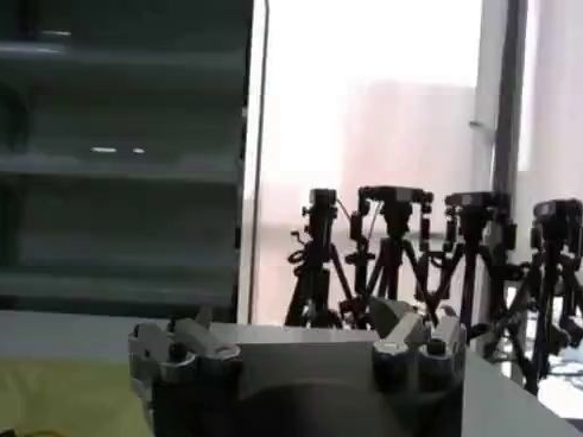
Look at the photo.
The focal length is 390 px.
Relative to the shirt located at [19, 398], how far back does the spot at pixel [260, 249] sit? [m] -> 1.24
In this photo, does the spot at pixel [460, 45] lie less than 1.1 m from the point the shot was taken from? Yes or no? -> No
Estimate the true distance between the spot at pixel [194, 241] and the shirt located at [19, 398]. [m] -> 1.13
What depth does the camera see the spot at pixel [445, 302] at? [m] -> 1.48
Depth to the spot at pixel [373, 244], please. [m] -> 1.41
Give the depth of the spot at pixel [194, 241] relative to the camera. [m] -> 1.50
